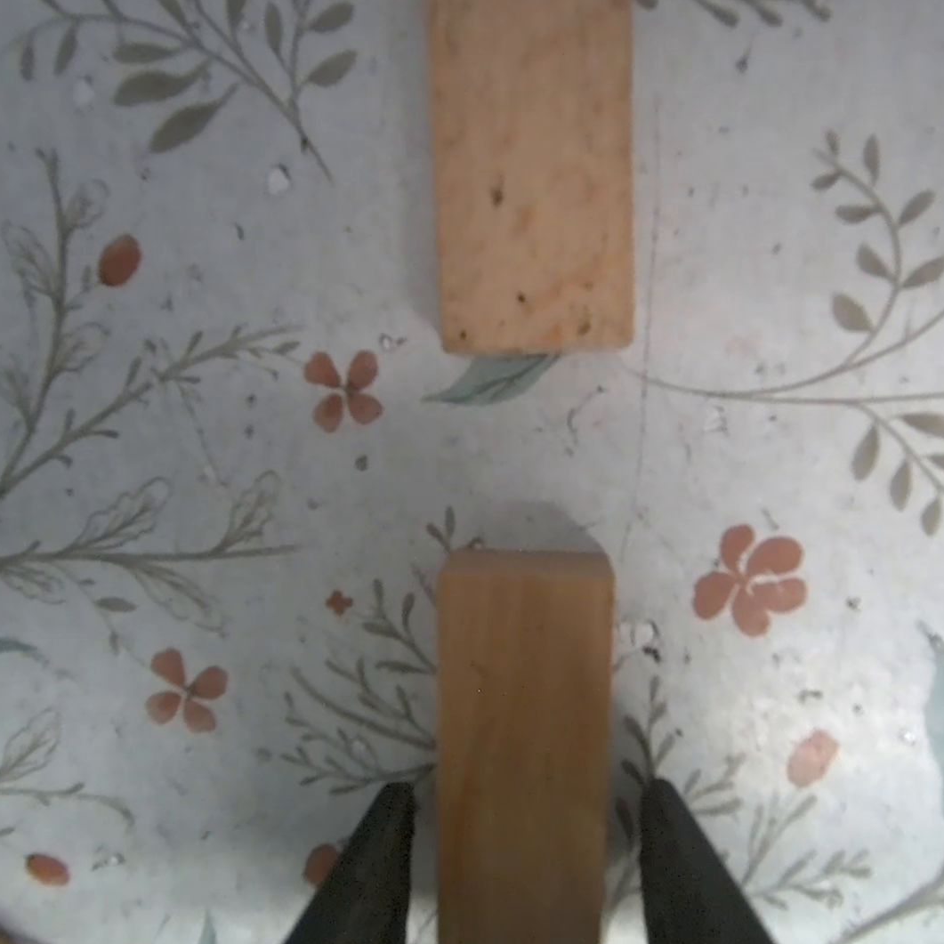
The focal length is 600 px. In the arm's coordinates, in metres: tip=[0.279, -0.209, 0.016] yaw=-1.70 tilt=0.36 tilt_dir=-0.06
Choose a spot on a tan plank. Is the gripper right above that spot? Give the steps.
Tan plank: at (521, 680)
Going straight down, the gripper lands at: (522, 810)
Error right in the image ≈ 0.000 m
Error up in the image ≈ 0.025 m
Image right, in the arm's axes = (cos(yaw), sin(yaw)) = (cos(-1.70), sin(-1.70)) = (-0.129, -0.992)
Image up, in the arm's axes = (-sin(yaw), cos(yaw)) = (0.992, -0.129)
Move = error right × image right + error up × image up = 0.000 × (-0.129, -0.992) + 0.025 × (0.992, -0.129) = (0.025, -0.003) m
Target = tip + move = (0.279, -0.209) + (0.025, -0.003) = (0.304, -0.212) m
Length of the move = √(0.025² + (-0.003)²) = 0.025 m
Lined up (within 0.02 m)? 0.025 ≥ 0.02, so no
